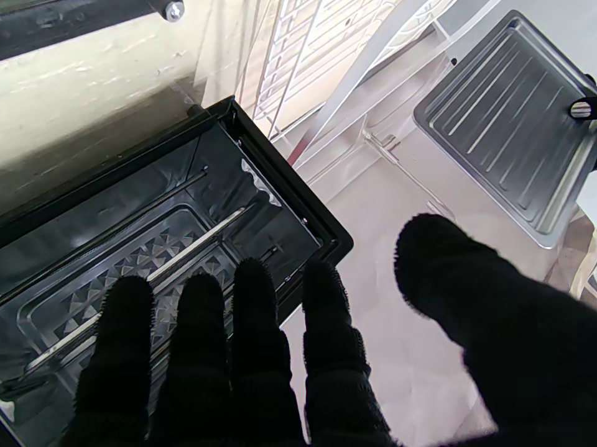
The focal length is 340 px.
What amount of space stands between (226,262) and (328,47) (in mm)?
281

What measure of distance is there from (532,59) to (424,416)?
53.2 cm

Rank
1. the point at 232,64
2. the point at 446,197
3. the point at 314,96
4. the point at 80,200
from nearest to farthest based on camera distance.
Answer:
1. the point at 80,200
2. the point at 232,64
3. the point at 314,96
4. the point at 446,197

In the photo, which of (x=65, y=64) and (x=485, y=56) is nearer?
(x=65, y=64)

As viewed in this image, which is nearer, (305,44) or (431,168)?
(305,44)

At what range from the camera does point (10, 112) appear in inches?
6.66

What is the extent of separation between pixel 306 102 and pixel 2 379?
469mm

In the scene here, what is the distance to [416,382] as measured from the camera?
1.906 feet

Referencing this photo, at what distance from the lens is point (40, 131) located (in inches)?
7.68

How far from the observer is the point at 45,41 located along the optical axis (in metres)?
0.125

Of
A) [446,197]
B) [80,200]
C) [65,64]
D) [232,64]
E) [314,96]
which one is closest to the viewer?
[65,64]

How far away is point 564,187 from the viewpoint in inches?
12.63

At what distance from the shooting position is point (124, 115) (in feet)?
0.791

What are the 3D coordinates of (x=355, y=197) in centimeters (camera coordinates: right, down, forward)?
(11.4, -5.4, 69.7)

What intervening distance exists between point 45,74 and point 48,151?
66 millimetres

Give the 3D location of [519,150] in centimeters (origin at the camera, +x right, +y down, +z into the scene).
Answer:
(20.3, -6.7, 31.9)

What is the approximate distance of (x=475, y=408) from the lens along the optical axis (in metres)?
0.583

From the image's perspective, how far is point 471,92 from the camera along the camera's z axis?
0.316 meters

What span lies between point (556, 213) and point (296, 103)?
1.090ft

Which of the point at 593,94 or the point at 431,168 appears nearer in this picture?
the point at 593,94

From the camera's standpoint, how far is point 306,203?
0.943ft

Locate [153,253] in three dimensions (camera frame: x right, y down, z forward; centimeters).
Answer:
(-16.7, 3.5, 38.3)

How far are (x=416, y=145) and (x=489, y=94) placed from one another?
0.462 m
